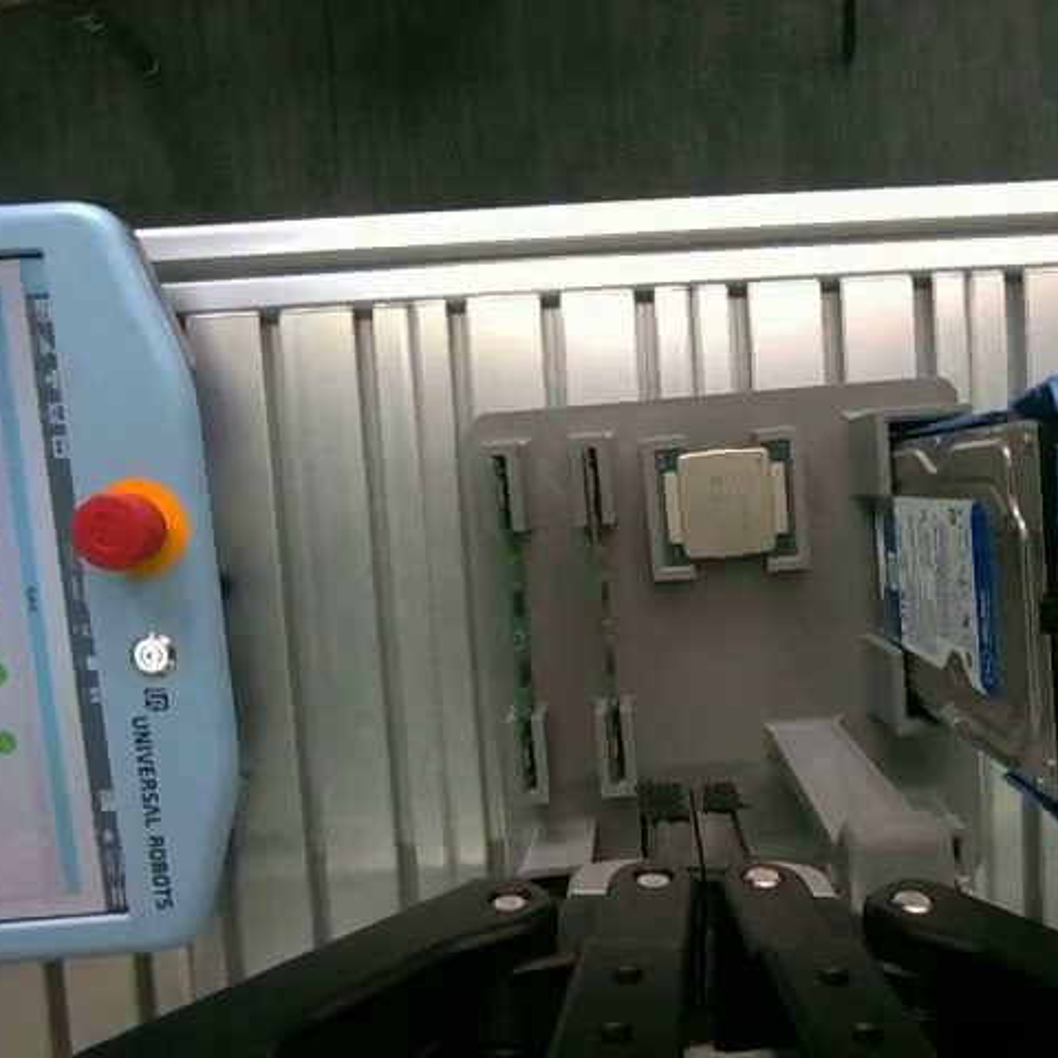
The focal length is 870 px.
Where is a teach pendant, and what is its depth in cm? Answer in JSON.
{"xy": [62, 574], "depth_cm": 33.5}
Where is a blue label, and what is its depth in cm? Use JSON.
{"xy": [975, 618], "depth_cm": 26.6}
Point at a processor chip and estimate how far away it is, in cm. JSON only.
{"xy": [728, 501], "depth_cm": 35.4}
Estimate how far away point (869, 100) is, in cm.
122.6
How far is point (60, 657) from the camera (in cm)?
33.9
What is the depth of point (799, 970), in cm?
8.5
